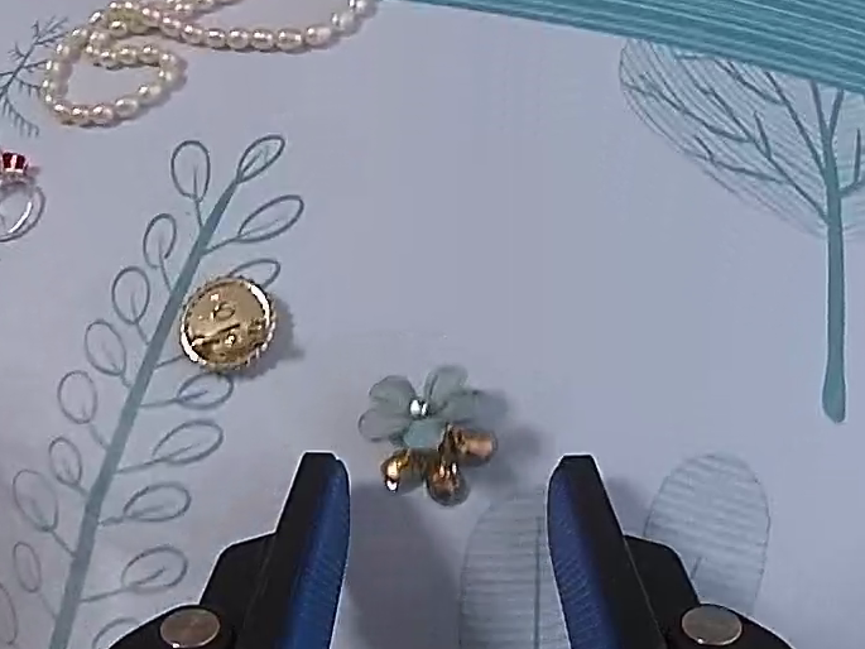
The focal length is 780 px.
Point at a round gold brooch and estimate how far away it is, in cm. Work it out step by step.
Location: (230, 326)
Endpoints: (208, 370), (247, 278)
Apparent size = sqrt((247 - 208)^2 + (370 - 278)^2) = 100 px
Actual size ≈ 1.9 cm
Depth = focal length * actual size / apparent size = 780 * 1.9 / 100 = 14.8 cm
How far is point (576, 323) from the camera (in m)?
0.15
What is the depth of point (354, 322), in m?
0.15
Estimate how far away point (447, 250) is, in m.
0.15
